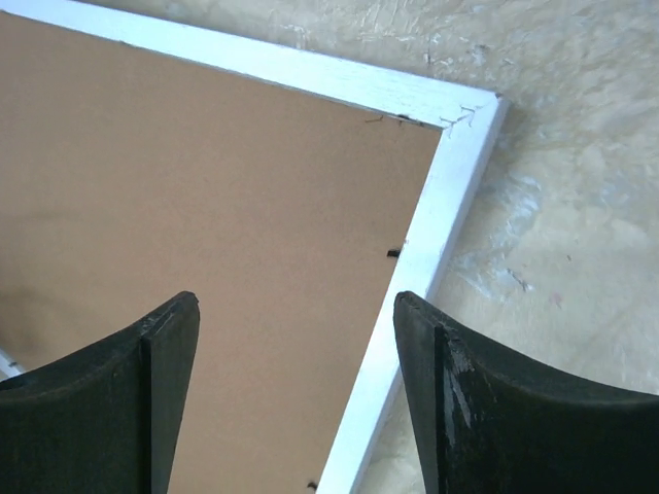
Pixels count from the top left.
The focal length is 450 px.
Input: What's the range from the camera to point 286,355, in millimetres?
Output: 266
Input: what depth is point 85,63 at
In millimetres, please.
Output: 316
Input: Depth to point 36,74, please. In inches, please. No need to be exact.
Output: 14
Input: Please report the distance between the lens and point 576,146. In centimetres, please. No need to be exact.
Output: 19
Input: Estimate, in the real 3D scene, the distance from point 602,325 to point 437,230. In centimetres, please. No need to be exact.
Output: 8
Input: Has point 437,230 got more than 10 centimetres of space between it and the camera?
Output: Yep
